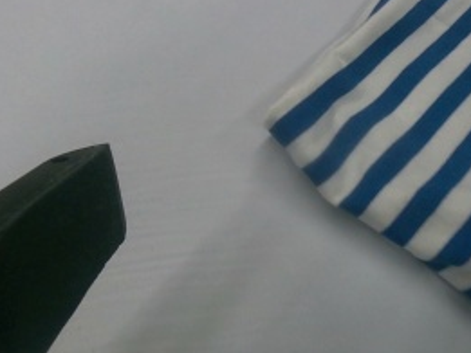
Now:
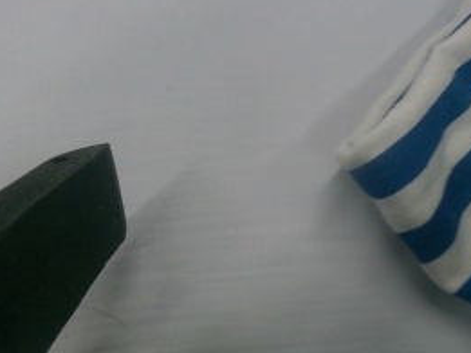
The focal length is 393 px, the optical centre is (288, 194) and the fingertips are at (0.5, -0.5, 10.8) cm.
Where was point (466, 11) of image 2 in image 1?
[356, 26]
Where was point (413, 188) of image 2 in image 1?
[306, 136]
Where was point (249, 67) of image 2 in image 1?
[206, 68]
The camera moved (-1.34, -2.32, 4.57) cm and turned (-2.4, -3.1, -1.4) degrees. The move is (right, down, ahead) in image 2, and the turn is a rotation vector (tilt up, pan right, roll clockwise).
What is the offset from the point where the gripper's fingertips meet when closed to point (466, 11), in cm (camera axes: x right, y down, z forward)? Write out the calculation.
Match in image 1: (356, 26)
Lens distortion: small
With the camera's turn undone = (356, 26) rotated by (2.4, 3.1, 1.4) degrees = (384, 6)
Parallax in x = 384 − 466 = -82 px
Pixels from centre = 384 − 288 = 96 px
Depth = (focal length × move right − pixels from centre × move ahead) ÷ parallax = (393 × (-1.34) − 96 × 4.57) ÷ (-82) = (-526.62 − 438.72) ÷ (-82) = -965.34 ÷ (-82) = 11.8 cm
Right of the camera = (x − centre x) × depth ÷ focal length = (466 − 288) × 11.8 ÷ 393 = 5.3 cm
Down from the camera = (y − centre y) × depth ÷ focal length = (11 − 194) × 11.8 ÷ 393 = -5.5 cm
Offset = (right, down, depth) − fingertips = (5.3, -5.5, 11.8) − (0.5, -0.5, 10.8) = (4.8, -5.0, 1.0) cm
Between the fingers? no
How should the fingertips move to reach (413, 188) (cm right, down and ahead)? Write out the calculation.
Match in image 1: (306, 136)
Lens distortion: small
With the camera's turn undone = (306, 136) rotated by (2.4, 3.1, 1.4) degrees = (329, 120)
Parallax in x = 329 − 413 = -84 px
Pixels from centre = 329 − 288 = 41 px
Depth = (focal length × move right − pixels from centre × move ahead) ÷ parallax = (393 × (-1.34) − 41 × 4.57) ÷ (-84) = (-526.62 − 187.37) ÷ (-84) = -713.99 ÷ (-84) = 8.5 cm
Right of the camera = (x − centre x) × depth ÷ focal length = (413 − 288) × 8.5 ÷ 393 = 2.7 cm
Down from the camera = (y − centre y) × depth ÷ focal length = (188 − 194) × 8.5 ÷ 393 = -0.1 cm
Offset = (right, down, depth) − fingertips = (2.7, -0.1, 8.5) − (0.5, -0.5, 10.8) = (2.2, 0.4, -2.3) cm
Between the fingers? maybe
